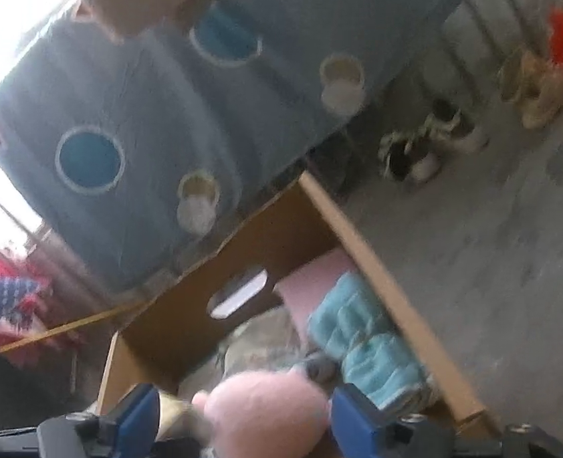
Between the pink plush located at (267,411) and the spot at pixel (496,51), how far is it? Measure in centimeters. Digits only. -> 152.0
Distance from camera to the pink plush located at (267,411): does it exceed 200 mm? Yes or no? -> Yes
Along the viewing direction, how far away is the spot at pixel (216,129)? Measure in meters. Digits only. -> 1.431
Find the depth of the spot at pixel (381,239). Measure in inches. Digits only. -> 55.2
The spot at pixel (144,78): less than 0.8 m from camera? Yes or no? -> No
